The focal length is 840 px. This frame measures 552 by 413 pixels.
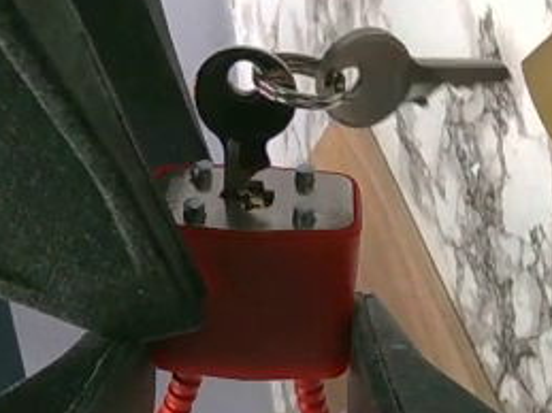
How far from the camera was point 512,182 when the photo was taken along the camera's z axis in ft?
1.509

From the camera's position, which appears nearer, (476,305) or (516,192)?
(516,192)

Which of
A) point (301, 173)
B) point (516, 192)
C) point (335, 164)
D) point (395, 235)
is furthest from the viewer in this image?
point (335, 164)

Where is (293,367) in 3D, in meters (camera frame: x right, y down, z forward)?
(0.003, 0.025, 0.128)

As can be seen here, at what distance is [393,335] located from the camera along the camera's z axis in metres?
0.117

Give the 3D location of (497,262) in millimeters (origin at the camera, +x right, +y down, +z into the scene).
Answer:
(128, 33, 480)

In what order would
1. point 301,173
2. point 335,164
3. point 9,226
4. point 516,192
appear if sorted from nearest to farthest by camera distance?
point 9,226 → point 301,173 → point 516,192 → point 335,164

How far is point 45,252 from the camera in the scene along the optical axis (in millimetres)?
105

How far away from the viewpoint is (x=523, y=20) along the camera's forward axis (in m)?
0.436

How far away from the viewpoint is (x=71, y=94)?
3.57 inches

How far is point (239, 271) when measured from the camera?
0.123m

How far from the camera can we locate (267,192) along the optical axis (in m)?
0.127

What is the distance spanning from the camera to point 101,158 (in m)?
0.096

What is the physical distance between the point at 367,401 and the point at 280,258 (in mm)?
29

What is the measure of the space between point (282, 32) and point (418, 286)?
250 mm

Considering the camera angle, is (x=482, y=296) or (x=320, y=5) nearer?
(x=482, y=296)

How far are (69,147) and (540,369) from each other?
16.32 inches

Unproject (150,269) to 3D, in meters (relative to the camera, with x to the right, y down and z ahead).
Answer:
(-0.016, 0.008, 0.106)

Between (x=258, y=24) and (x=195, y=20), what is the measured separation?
0.265 ft

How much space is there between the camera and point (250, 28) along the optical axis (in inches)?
28.35

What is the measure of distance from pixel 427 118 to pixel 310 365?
410 mm

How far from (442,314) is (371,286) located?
2.82 inches
